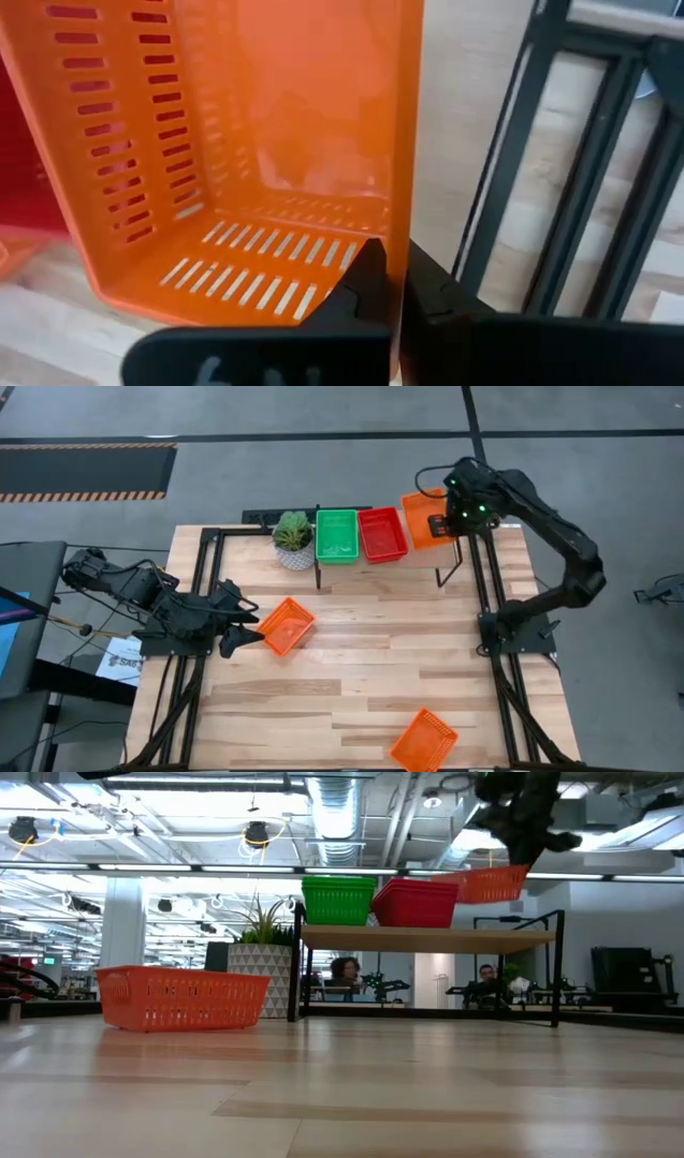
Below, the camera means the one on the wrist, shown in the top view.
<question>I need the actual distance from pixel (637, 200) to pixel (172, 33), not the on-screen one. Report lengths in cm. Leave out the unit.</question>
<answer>39.8</answer>
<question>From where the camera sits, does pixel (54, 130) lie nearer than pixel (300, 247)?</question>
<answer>yes</answer>
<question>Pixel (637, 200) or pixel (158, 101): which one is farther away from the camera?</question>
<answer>pixel (637, 200)</answer>
